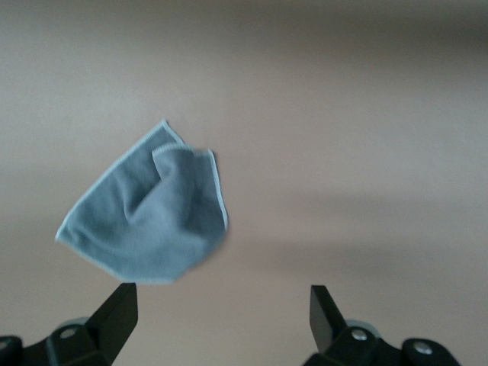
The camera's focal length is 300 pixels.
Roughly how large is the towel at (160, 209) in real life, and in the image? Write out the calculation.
Actual size ≈ 22.8 cm
Edges: (104, 268), (213, 155)
Size in pixels = √((213 − 104)² + (268 − 155)²) = 157 px
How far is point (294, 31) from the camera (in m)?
0.386
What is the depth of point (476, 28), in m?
0.382
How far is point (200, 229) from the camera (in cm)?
39.0
